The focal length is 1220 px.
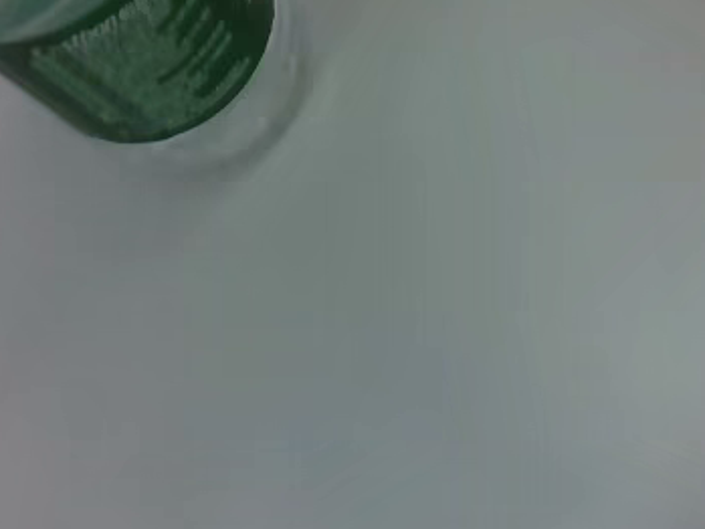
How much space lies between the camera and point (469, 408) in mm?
263

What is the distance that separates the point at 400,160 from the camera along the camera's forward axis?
0.924 ft

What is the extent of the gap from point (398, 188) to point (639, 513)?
0.090 meters

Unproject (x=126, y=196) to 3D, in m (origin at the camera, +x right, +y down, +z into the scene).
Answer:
(-0.053, -0.016, 0.297)

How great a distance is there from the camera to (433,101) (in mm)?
283

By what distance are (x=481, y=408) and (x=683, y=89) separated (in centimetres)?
8.4

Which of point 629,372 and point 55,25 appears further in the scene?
point 629,372

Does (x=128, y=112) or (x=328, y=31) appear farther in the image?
(x=328, y=31)

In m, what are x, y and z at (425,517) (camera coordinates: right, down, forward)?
(0.015, 0.054, 0.259)

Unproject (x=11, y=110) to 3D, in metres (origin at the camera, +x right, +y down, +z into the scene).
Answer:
(-0.083, -0.038, 0.311)

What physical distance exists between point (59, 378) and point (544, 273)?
114mm

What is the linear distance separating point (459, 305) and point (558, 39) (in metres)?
0.066

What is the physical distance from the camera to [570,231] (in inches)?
10.51

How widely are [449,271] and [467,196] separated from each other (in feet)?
0.058

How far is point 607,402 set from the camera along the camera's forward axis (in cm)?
25.5

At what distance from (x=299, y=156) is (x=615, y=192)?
0.243ft

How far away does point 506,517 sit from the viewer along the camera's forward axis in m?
0.255

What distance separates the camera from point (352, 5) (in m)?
0.295

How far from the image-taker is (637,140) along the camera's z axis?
10.55 inches

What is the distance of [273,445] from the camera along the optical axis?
0.272m
